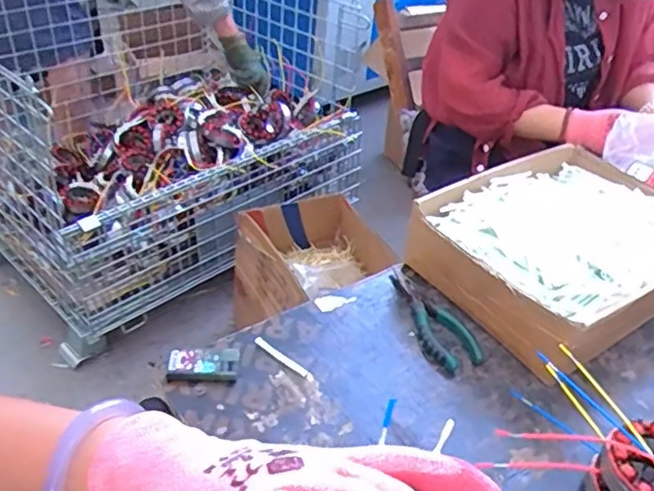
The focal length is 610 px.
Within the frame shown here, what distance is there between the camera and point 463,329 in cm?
68.4

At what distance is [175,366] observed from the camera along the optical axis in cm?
59.7

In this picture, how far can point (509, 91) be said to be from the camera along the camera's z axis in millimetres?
1042

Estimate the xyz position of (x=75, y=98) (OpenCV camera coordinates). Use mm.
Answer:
(-678, -394, 1649)

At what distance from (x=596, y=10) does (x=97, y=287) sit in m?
1.058

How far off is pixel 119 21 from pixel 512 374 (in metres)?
1.608

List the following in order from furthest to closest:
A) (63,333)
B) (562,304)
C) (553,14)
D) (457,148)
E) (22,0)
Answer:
(22,0) > (63,333) > (457,148) > (553,14) > (562,304)

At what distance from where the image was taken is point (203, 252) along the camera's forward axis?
1354mm

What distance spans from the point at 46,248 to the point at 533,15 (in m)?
1.038

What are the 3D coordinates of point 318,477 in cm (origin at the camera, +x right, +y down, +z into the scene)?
(-0.3, 8.8, 23.2)

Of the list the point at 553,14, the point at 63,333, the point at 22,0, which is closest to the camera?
the point at 553,14

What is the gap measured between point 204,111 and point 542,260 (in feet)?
3.539

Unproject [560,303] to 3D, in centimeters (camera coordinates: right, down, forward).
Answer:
(24.2, 6.0, 63.3)

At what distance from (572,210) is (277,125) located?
0.823m

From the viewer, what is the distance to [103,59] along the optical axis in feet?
5.856

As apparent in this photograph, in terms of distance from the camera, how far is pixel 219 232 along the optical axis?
1360mm

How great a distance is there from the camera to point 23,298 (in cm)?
146.9

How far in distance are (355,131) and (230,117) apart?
312 millimetres

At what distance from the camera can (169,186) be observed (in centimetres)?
123.3

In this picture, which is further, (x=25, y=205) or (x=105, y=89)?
(x=105, y=89)

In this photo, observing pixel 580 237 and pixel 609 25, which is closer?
pixel 580 237

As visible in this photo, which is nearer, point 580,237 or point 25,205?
point 580,237

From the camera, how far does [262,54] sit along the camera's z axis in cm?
164.1
